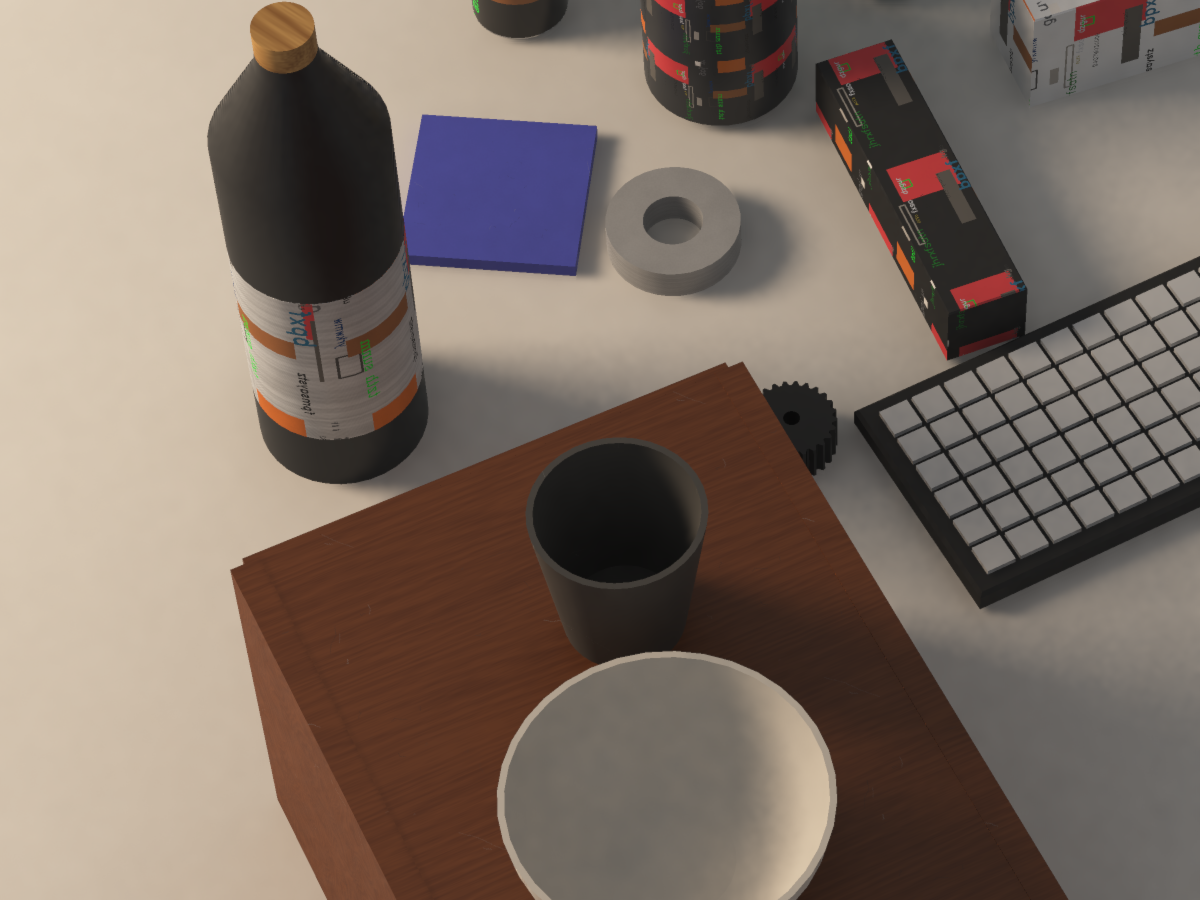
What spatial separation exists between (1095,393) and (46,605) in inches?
21.44

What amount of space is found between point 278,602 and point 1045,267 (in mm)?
537

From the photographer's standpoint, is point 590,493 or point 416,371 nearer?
point 590,493

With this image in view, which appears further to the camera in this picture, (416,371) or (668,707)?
(416,371)

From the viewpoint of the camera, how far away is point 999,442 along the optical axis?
227.9 cm

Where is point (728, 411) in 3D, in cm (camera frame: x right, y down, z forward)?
(5.9, -1.8, 206.8)

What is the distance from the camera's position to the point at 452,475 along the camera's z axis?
6.740 ft

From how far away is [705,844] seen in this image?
193.3 cm

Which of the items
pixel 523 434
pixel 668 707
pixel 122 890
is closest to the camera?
pixel 668 707

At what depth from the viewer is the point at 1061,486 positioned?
7.420ft

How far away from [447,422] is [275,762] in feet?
0.824

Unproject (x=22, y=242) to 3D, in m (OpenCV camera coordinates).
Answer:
(-0.309, -0.111, 2.402)

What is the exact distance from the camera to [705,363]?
233.6 cm

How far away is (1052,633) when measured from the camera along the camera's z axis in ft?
7.324

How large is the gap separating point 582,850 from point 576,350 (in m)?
0.470

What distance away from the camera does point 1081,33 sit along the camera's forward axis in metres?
2.386

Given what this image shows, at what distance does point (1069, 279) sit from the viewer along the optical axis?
2.357 m
